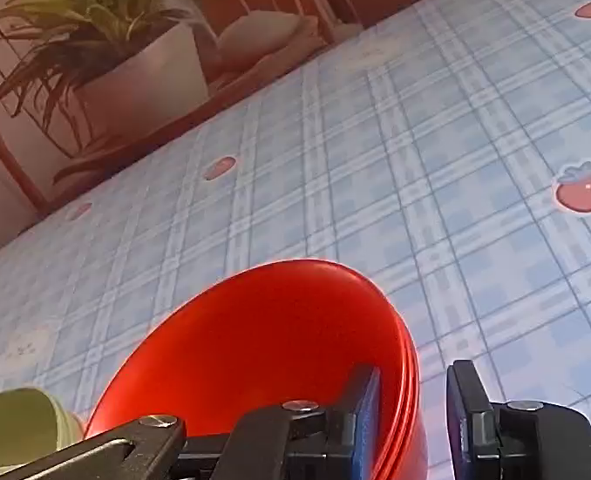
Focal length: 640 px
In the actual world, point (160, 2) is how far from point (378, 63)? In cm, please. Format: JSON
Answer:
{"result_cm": 28.4}
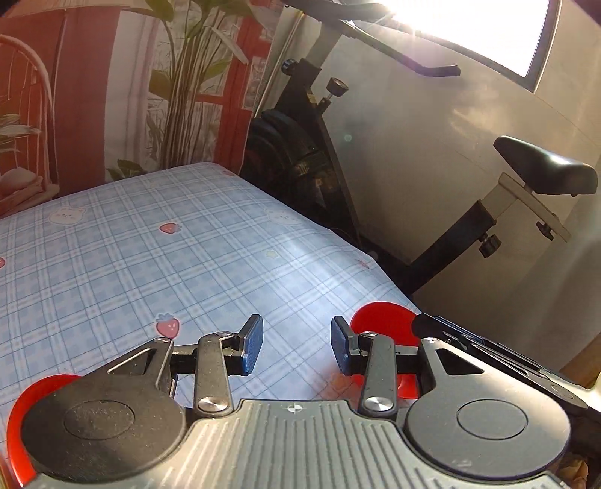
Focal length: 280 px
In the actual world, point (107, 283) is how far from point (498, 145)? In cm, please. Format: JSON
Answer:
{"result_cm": 63.9}
